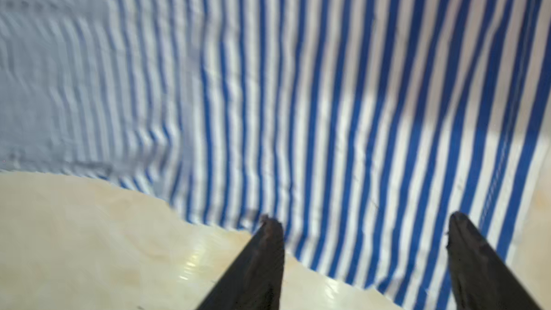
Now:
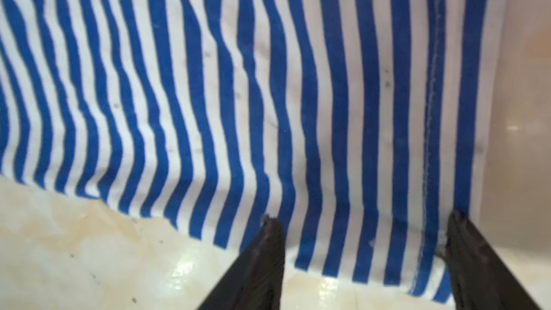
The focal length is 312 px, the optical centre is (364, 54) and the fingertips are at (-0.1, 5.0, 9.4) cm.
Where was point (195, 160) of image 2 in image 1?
[313, 222]
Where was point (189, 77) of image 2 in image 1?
[323, 165]
